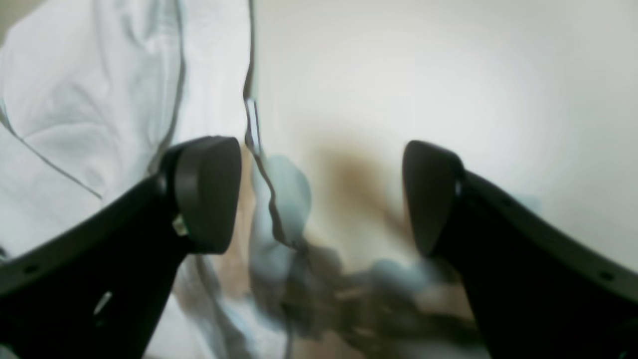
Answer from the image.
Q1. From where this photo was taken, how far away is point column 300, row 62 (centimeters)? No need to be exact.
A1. Estimated at 14 centimeters.

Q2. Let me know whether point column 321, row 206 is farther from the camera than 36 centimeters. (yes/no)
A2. no

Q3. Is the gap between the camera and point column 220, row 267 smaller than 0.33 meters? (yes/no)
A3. yes

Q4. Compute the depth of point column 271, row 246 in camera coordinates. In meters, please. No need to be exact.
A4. Roughly 0.16 meters from the viewpoint.

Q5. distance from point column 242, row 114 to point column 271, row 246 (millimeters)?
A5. Just about 77 millimeters.

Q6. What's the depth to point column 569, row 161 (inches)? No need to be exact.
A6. It's roughly 4 inches from the lens.

